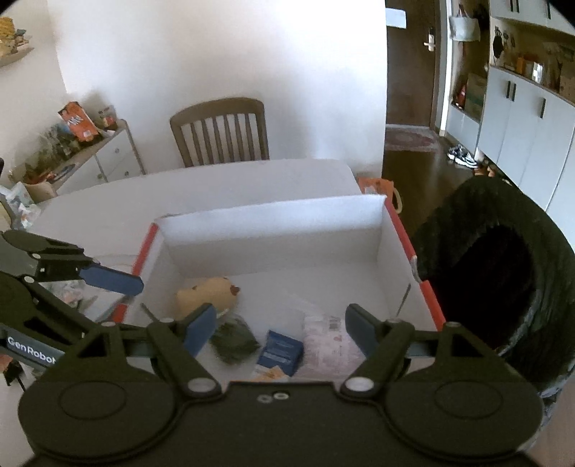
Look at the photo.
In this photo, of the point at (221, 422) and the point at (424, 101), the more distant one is the point at (424, 101).
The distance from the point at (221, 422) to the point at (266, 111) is 1.244 m.
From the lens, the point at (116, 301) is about 0.349 m away.
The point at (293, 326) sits 0.298 m from the camera.
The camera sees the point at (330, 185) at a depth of 0.498 m.
